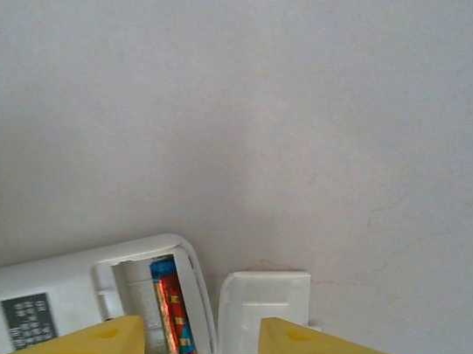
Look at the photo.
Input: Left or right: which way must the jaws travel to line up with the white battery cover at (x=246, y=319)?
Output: right
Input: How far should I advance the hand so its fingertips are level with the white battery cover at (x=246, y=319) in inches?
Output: 1.2
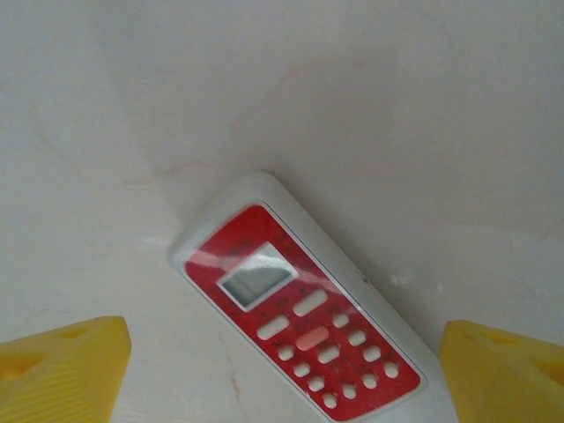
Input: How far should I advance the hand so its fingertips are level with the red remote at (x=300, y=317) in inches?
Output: 1.0
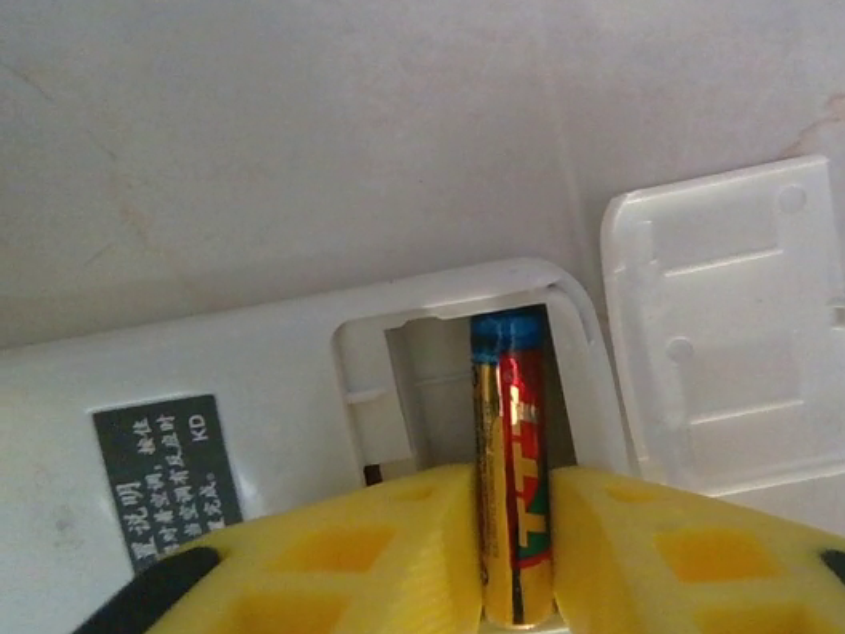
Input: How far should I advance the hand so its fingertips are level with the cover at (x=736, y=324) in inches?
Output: 0.4
